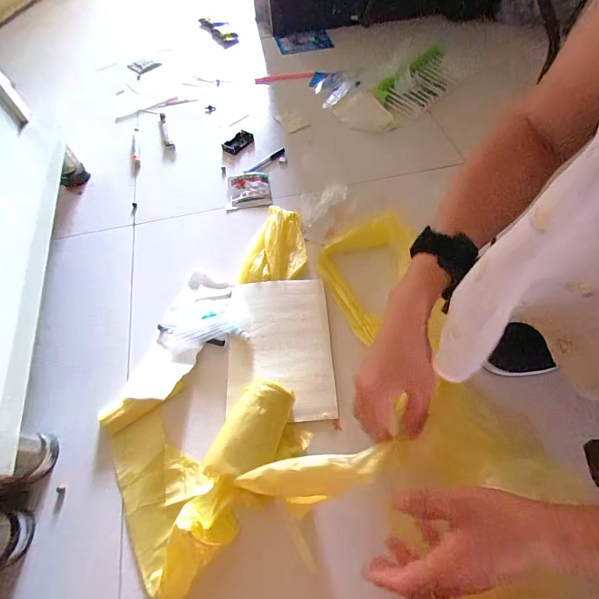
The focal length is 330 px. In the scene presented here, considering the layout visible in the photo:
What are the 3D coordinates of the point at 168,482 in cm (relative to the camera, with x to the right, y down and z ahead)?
(-13.7, 19.2, 36.3)

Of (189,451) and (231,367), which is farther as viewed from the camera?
(231,367)

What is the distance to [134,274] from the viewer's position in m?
0.587

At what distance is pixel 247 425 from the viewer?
344 mm

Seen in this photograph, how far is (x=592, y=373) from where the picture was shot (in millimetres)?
264

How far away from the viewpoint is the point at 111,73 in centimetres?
77.6

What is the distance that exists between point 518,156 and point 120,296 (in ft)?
2.040

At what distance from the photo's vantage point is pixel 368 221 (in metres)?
0.533

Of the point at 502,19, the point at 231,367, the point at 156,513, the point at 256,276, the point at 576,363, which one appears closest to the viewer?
the point at 576,363

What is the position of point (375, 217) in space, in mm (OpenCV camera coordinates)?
(124, -133, 532)

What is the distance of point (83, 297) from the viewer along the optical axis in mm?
587

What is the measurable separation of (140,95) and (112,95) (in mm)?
59

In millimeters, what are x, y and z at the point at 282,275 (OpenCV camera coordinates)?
(-24, -35, 478)

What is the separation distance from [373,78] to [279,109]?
0.213 meters

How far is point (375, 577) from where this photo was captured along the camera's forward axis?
0.871ft

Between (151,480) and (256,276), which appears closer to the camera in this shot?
(151,480)

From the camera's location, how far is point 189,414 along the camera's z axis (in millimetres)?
396

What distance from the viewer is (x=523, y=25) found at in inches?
30.45

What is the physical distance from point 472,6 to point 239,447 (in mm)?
1194

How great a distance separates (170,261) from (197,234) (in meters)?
0.072

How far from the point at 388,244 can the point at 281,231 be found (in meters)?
0.174

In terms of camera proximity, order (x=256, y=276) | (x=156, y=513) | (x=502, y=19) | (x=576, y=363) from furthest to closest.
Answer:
(x=502, y=19) → (x=256, y=276) → (x=156, y=513) → (x=576, y=363)

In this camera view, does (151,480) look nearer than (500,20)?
Yes
